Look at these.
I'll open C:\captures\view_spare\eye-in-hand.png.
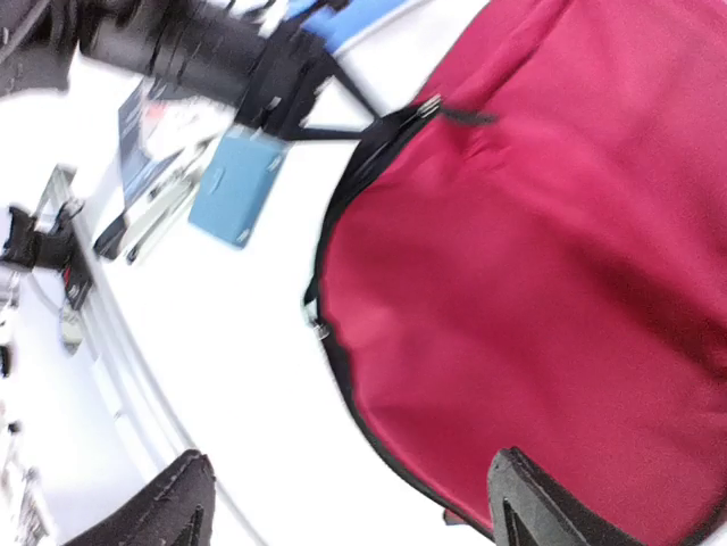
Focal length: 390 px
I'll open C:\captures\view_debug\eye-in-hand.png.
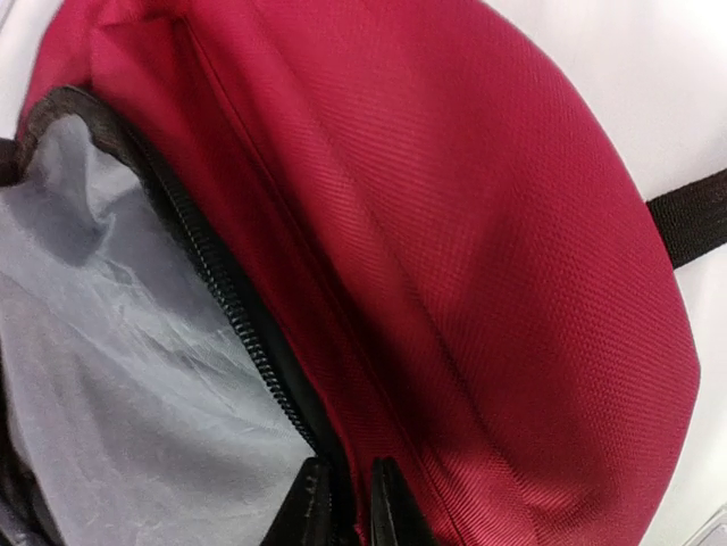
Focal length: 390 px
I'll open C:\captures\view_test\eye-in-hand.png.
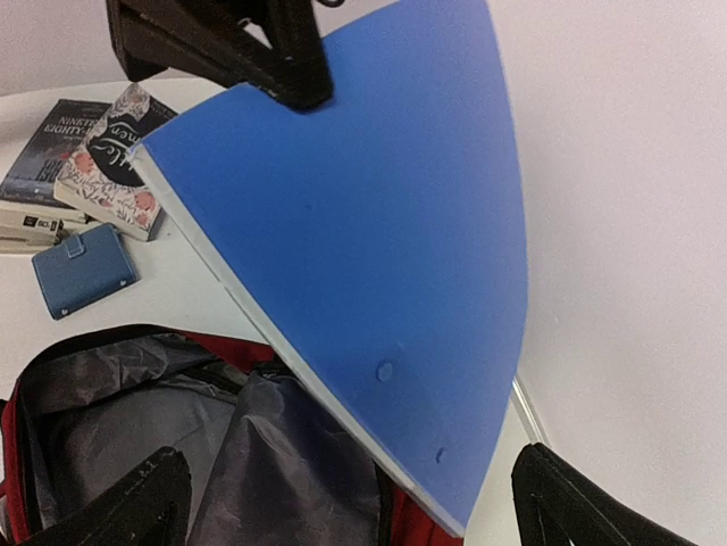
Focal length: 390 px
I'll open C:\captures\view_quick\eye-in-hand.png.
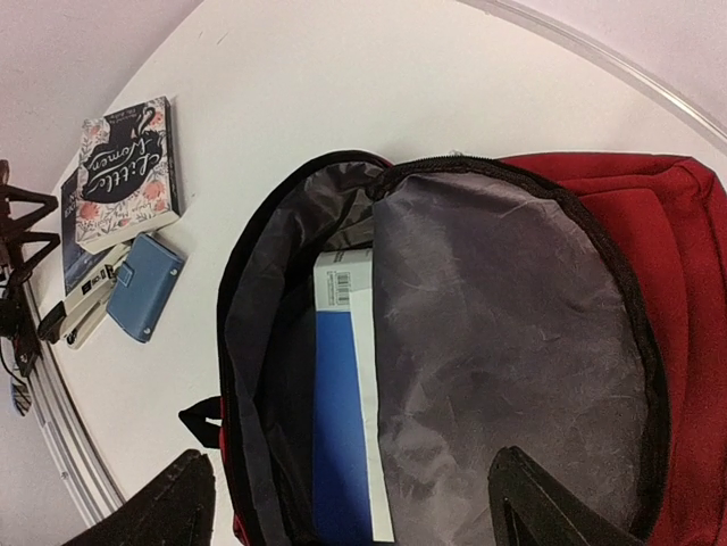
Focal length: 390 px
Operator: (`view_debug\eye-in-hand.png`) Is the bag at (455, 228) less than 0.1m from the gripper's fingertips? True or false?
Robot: true
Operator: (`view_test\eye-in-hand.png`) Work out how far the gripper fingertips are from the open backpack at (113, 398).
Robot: Close to 0.314m.
